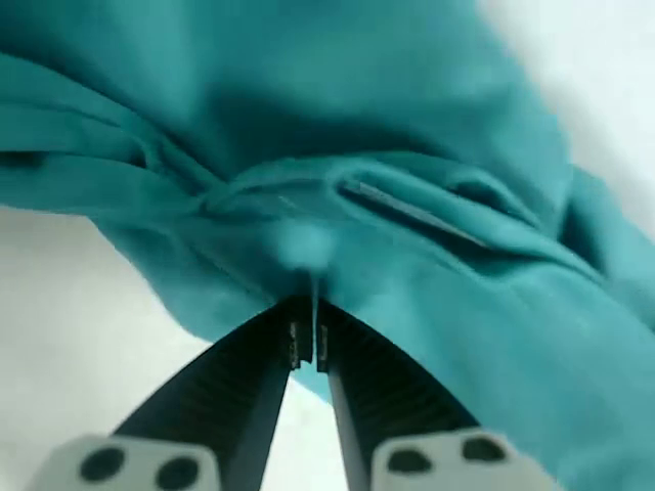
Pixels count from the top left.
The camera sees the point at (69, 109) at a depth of 117 millimetres.
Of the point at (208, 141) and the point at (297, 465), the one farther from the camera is the point at (297, 465).
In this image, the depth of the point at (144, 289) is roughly 149 millimetres.
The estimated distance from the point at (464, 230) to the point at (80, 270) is 117 millimetres.
